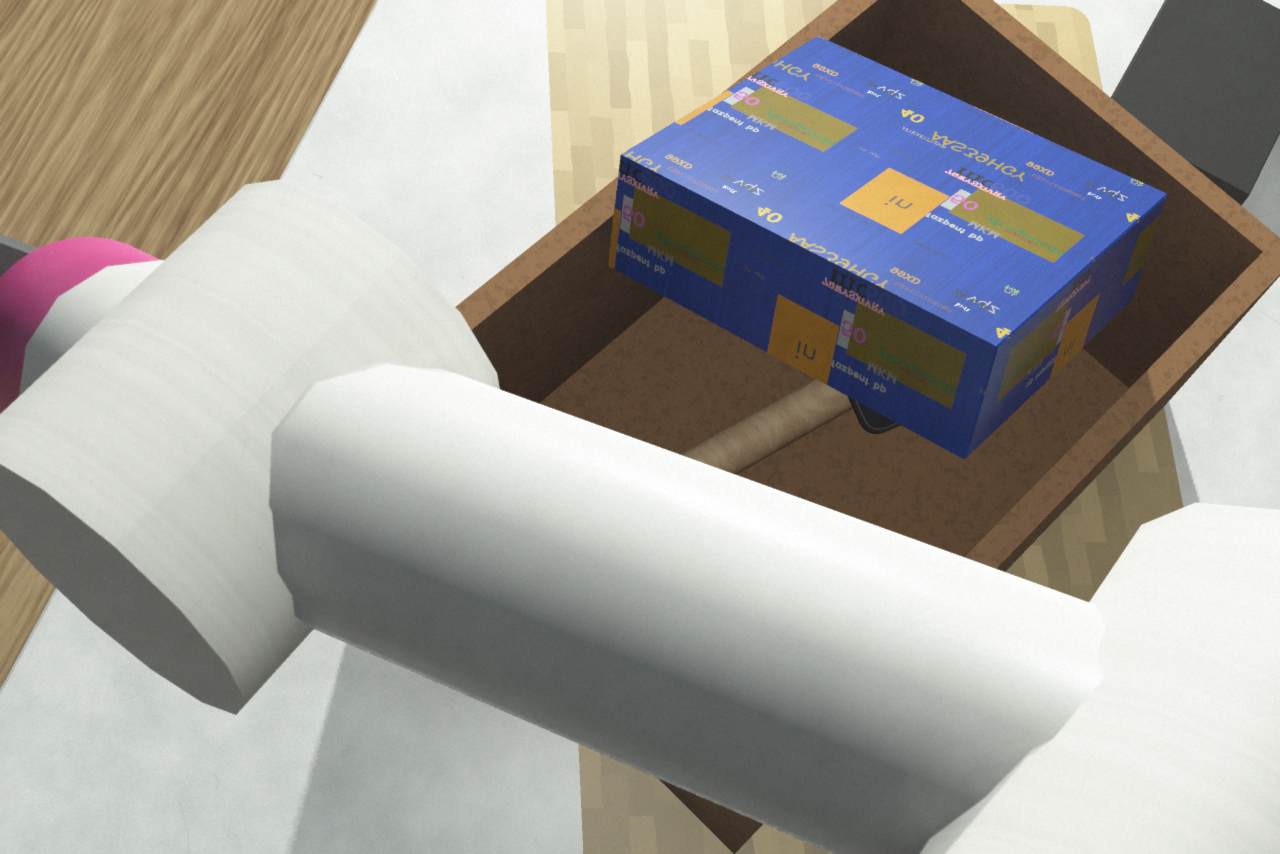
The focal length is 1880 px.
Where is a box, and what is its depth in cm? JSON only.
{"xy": [884, 238], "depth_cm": 83.0}
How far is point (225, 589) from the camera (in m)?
0.427
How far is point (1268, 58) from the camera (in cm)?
117.7
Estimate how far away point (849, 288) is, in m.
0.812
